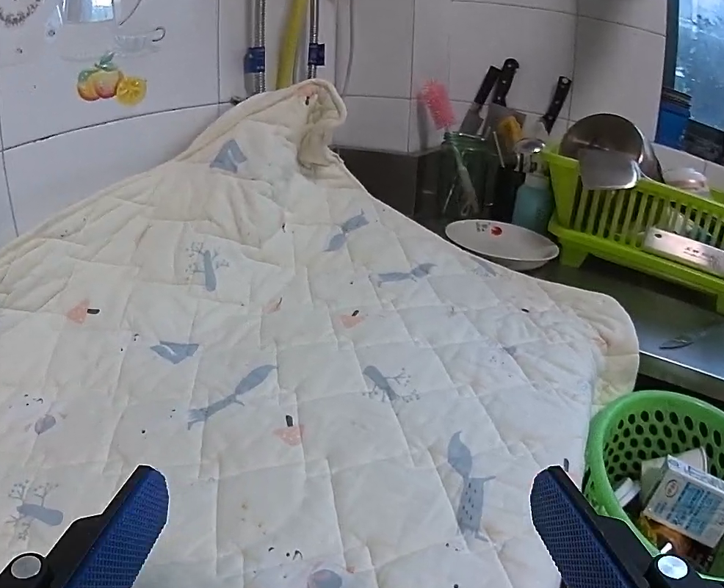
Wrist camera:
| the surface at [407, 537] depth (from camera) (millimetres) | 249 |
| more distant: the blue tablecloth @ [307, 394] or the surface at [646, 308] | not in frame |
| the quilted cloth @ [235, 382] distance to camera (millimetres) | 379 |
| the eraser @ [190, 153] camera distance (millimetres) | eraser not found |
